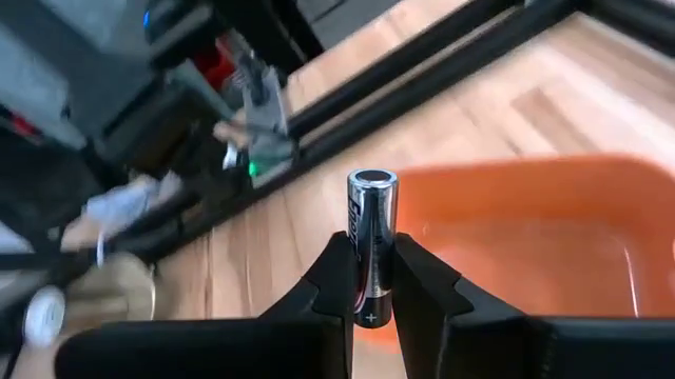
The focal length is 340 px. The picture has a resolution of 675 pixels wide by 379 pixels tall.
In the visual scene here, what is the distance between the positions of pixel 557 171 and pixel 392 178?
138mm

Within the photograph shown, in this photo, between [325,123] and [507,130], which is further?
[325,123]

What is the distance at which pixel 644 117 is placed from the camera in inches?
8.95

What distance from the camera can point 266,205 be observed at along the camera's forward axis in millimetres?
373

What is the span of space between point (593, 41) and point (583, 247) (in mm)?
186

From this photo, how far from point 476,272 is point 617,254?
7.7 cm

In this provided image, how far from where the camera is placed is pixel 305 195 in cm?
35.2

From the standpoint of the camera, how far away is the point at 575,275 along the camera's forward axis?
19.6cm

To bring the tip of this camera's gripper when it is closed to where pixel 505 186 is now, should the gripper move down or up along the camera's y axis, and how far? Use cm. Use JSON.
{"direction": "up", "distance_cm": 2.1}

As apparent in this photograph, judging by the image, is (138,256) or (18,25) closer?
(18,25)

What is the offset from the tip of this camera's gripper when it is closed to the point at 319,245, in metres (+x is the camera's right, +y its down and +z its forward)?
(-0.033, 0.031, 0.199)

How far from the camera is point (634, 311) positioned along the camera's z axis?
17.5 cm

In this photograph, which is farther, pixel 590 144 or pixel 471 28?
pixel 471 28

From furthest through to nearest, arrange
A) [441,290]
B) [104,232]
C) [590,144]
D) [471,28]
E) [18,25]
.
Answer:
[104,232], [471,28], [18,25], [590,144], [441,290]

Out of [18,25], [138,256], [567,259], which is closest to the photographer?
[567,259]

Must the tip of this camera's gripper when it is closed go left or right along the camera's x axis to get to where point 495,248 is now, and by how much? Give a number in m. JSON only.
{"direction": "right", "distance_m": 0.088}

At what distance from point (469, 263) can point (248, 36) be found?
25.88 inches

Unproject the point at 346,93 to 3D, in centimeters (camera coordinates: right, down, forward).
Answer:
(0.3, -10.9, 38.1)

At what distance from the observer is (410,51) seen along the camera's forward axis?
366 mm

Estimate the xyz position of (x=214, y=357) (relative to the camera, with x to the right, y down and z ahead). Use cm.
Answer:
(-1.3, 1.7, 3.5)

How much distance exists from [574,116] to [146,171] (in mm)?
334

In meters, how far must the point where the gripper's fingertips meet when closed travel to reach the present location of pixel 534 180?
0.13

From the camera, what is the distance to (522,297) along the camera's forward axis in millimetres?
202

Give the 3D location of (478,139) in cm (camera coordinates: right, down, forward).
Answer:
(11.1, -4.3, 28.4)

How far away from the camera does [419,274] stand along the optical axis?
7.7 centimetres

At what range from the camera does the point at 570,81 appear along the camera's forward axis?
0.885 ft

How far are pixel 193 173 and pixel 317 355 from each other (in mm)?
314
